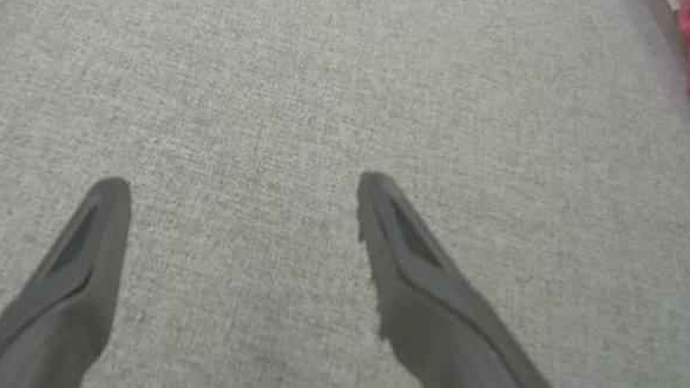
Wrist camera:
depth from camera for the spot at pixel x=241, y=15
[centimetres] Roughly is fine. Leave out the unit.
18
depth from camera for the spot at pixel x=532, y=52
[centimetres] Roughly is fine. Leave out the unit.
21
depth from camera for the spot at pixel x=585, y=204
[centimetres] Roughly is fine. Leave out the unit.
18
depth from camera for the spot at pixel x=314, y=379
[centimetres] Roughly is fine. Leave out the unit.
13
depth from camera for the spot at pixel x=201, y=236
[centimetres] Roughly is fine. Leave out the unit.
14
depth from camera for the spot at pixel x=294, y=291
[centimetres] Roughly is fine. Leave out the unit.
14
